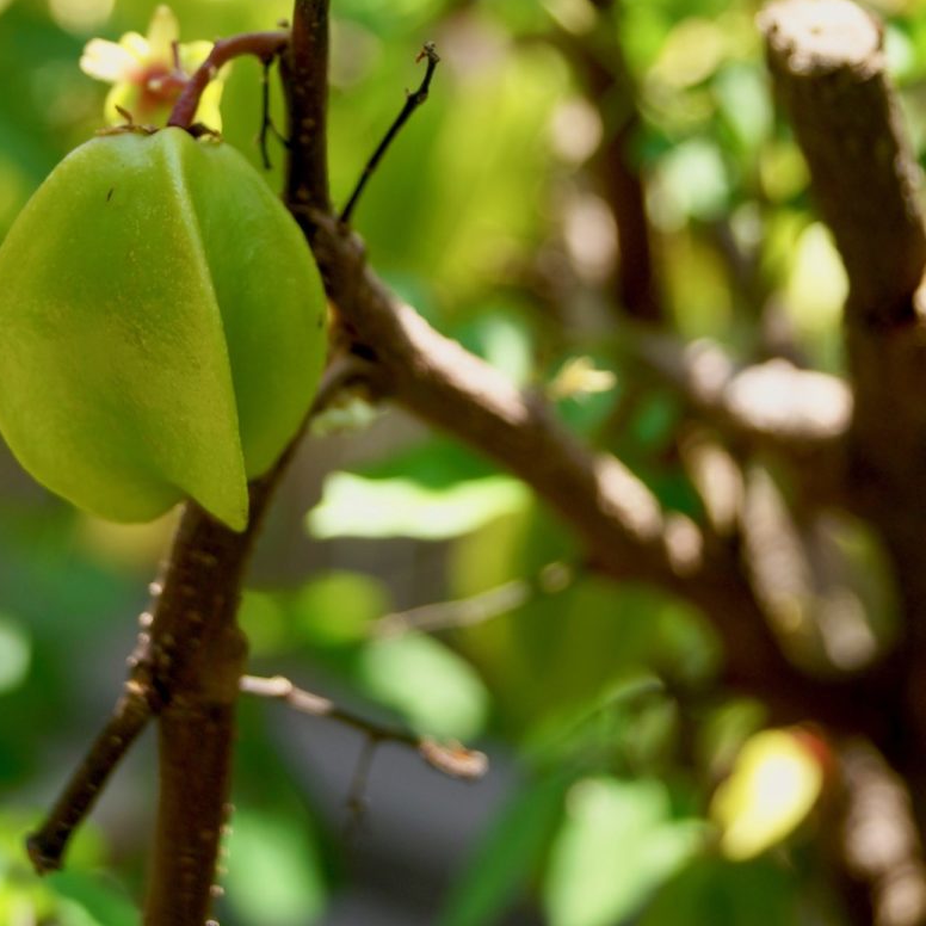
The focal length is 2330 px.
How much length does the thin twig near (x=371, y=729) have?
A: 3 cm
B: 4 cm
B
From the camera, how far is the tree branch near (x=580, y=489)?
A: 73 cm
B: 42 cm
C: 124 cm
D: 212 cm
B
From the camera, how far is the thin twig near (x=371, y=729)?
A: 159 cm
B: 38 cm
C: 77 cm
B
